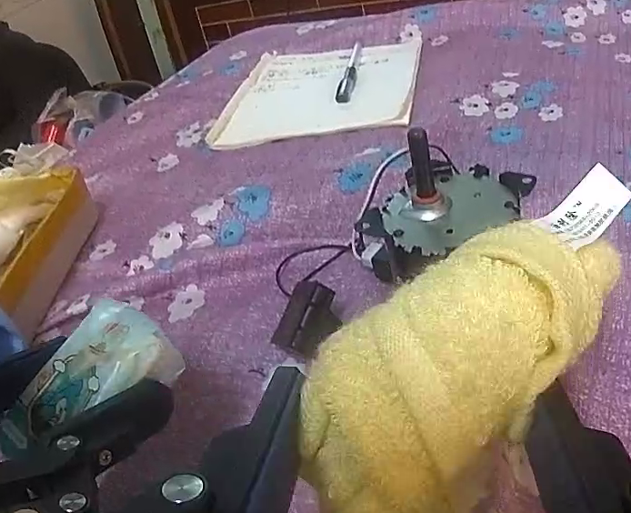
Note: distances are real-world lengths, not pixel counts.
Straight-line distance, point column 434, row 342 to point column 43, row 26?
190 cm
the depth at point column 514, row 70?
45 cm
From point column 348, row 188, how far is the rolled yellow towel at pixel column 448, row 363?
25 cm
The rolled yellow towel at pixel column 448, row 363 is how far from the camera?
10 cm
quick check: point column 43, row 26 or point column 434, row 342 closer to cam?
point column 434, row 342
